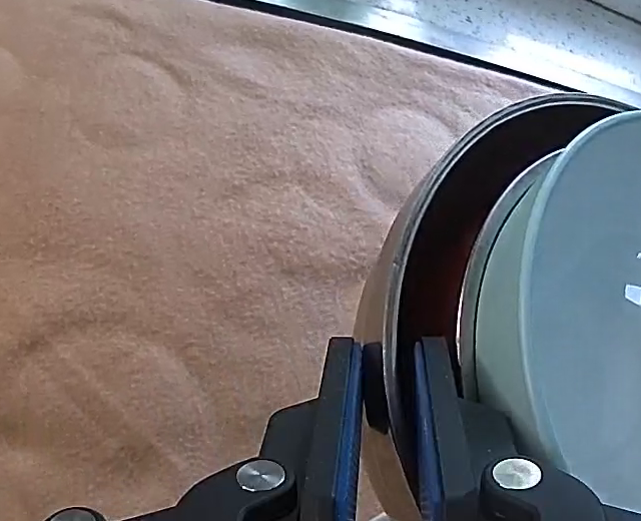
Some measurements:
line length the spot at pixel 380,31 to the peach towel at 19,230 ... 25.1 cm
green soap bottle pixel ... not visible
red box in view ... N
